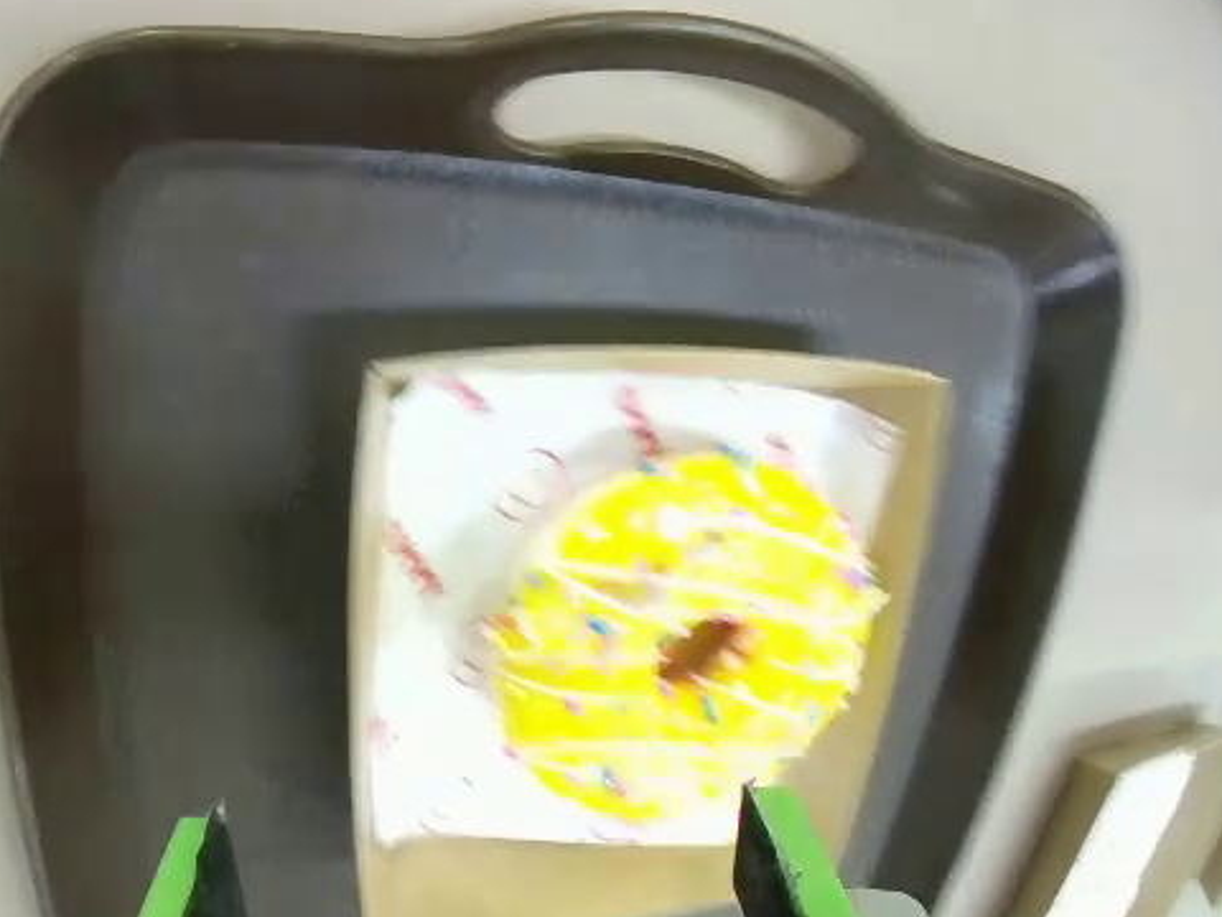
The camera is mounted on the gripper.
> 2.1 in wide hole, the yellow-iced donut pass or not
No.
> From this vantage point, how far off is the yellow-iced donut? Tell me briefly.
About 7.8 in.
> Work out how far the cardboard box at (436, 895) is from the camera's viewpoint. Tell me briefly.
8.9 in or so.
